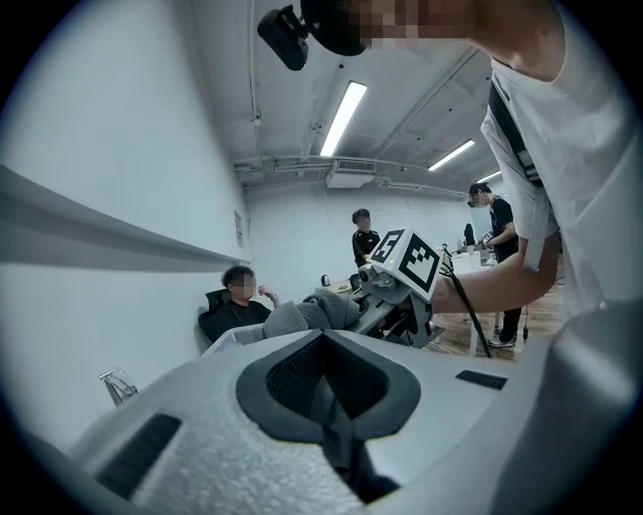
[request] Give me the range from the camera to pixel (257,135).
a: 107 centimetres
b: 68 centimetres
c: 167 centimetres
d: 44 centimetres
[reply] c
[request] Now determine: pixel (281,213) or pixel (294,160), which is farther from the camera?
a: pixel (281,213)
b: pixel (294,160)
[reply] a
[request] How far back from the lens is pixel (295,164)?
a: 270 centimetres
b: 109 centimetres
c: 172 centimetres
d: 70 centimetres
[reply] a
[request] Give me the depth of pixel (335,180).
a: 309 centimetres
b: 219 centimetres
c: 155 centimetres
d: 437 centimetres
[reply] a
[request] I'd like the distance from the camera to pixel (310,163).
a: 177 centimetres
b: 113 centimetres
c: 431 centimetres
d: 276 centimetres
[reply] d
